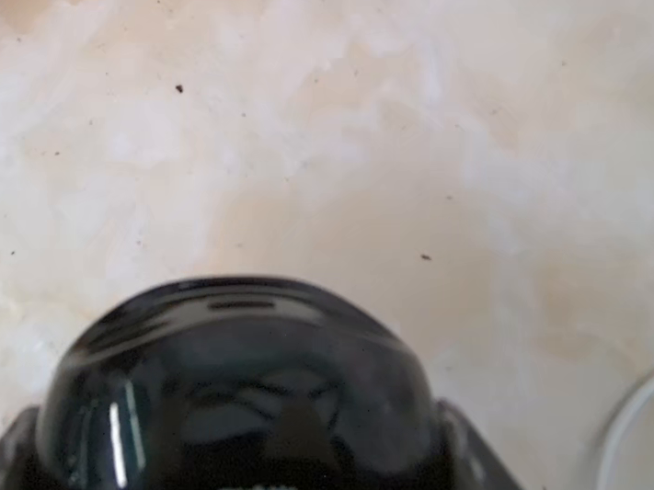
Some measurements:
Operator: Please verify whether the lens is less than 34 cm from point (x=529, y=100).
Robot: Yep.
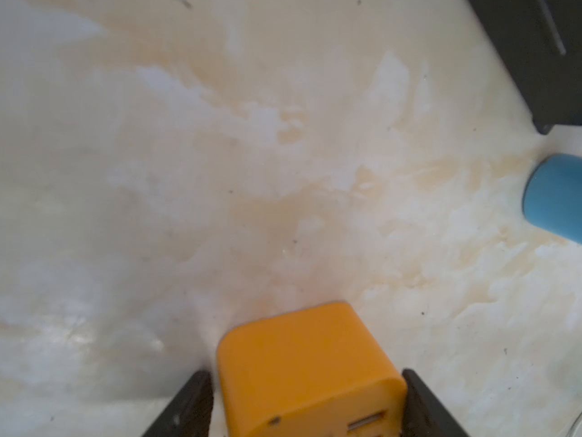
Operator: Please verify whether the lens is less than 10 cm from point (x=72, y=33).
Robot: Yep.
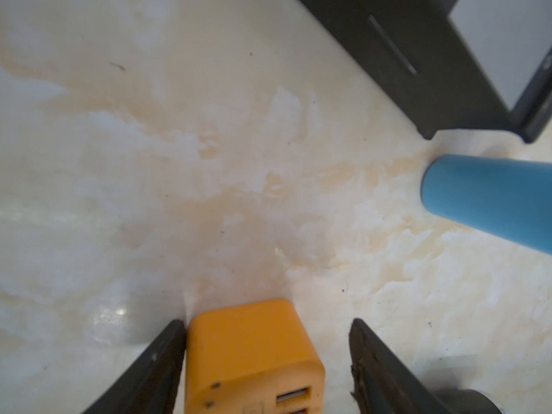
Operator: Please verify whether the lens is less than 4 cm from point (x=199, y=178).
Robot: Nope.
